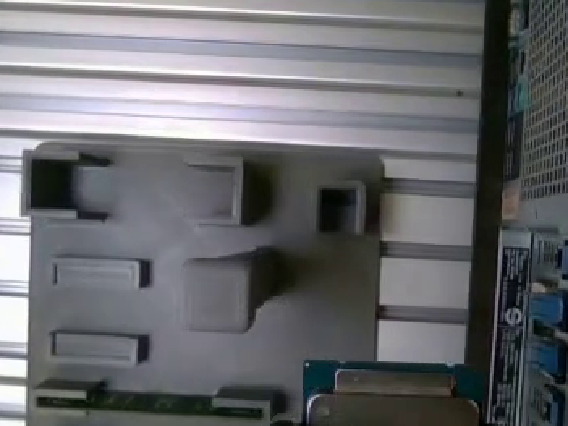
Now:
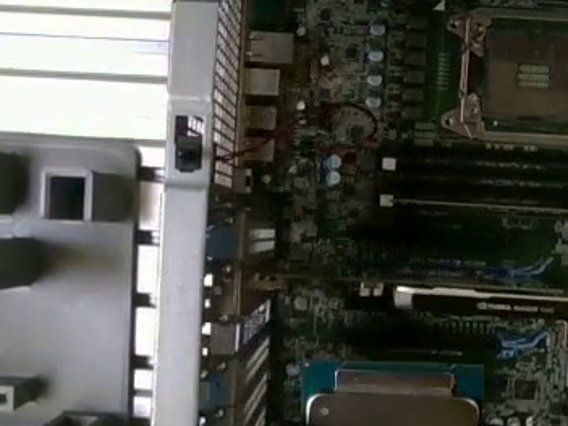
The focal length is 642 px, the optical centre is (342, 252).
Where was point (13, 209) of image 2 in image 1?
[255, 221]
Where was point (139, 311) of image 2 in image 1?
[381, 324]
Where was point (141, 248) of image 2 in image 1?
[383, 260]
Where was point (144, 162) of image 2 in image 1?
[387, 173]
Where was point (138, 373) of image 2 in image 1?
hidden
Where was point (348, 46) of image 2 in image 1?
out of view
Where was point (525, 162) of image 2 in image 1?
out of view
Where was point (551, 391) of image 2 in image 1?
out of view
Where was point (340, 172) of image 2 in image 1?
out of view
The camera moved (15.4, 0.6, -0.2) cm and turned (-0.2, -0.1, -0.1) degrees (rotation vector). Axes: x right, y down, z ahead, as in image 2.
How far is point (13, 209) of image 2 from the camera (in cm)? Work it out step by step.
Same point in image 1: (255, 221)
Lens distortion: small
With the camera's turn undone = (255, 221) rotated by (0.2, 0.1, 0.1) degrees = (256, 219)
Disparity in x = 256 - 13 = 243 px
Pixels from centre = 256 - 342 = -86 px
Depth = (focal length · move right - pixels from centre · move ahead) / disparity = (642 · 15.4 - (-86) · (-0.2)) / 243 = (9886.8 - 17.2) / 243 = 9869.6 / 243 = 40.6 cm
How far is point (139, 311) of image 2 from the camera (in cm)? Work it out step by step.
Same point in image 1: (381, 324)
Lens distortion: small
With the camera's turn undone = (381, 324) rotated by (0.2, 0.1, 0.1) degrees = (382, 322)
Disparity in x = 382 - 139 = 243 px
Pixels from centre = 382 - 342 = 40 px
Depth = (focal length · move right - pixels from centre · move ahead) / disparity = (642 · 15.4 - 40 · (-0.2)) / 243 = (9886.8 - (-8)) / 243 = 9894.8 / 243 = 40.7 cm
